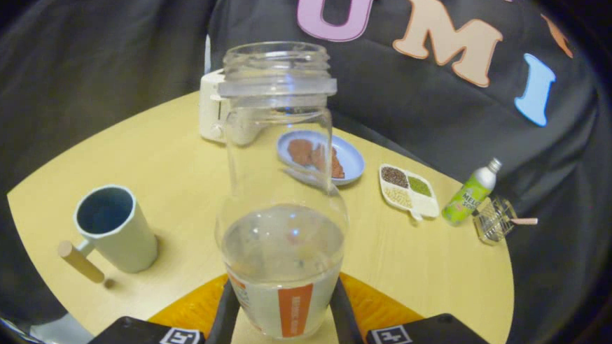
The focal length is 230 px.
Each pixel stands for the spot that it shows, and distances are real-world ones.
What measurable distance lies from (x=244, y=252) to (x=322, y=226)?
3.4cm

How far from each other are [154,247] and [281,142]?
26.5cm

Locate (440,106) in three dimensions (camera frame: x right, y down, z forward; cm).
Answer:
(44.9, -25.6, 64.1)

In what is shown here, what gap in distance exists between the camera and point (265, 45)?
0.07 m

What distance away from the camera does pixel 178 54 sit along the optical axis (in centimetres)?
68.3

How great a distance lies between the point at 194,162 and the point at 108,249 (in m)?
0.29

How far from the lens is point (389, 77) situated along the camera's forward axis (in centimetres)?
67.1

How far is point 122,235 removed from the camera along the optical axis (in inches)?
6.45

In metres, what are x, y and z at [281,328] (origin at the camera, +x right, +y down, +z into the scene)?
(-0.013, 0.111, 0.109)

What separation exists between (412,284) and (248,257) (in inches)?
13.26

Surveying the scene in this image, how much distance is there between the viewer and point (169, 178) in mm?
375

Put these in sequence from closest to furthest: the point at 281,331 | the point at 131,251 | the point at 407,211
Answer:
the point at 281,331
the point at 131,251
the point at 407,211

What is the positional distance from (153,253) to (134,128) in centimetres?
47.2

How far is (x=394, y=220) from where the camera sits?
1.364 ft

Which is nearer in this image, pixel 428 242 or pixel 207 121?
pixel 428 242

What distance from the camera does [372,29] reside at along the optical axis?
0.58m

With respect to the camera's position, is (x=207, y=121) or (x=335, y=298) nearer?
(x=335, y=298)

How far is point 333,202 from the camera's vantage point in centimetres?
9.4

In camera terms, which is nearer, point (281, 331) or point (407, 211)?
point (281, 331)

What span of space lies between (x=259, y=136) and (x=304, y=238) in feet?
0.15

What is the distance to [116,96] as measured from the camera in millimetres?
511

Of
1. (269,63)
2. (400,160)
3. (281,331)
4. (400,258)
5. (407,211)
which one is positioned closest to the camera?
(269,63)

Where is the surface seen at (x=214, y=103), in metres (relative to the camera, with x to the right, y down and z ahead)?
(-0.181, -0.164, 0.420)
